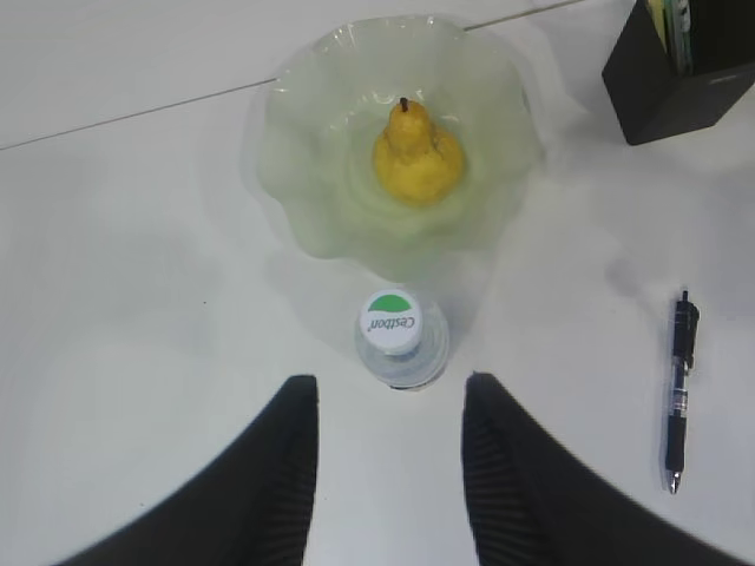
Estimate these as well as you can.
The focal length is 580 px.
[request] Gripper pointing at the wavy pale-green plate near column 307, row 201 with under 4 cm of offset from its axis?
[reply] No
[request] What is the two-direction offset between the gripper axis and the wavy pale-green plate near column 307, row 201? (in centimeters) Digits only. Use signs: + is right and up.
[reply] (-6.1, -4.7)
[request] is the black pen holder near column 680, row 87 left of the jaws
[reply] No
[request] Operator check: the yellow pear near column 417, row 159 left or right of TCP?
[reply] right
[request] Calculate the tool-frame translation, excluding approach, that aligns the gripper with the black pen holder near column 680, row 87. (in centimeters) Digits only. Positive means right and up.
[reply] (20.0, 4.2)
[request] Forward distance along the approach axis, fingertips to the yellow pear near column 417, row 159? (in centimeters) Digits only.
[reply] 32.8
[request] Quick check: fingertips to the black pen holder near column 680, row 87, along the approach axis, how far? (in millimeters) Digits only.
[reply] 313
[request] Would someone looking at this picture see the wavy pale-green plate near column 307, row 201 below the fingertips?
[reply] No
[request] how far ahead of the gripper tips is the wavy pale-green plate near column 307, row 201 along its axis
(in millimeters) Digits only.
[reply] 350
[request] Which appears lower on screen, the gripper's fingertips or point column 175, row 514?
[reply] Point column 175, row 514
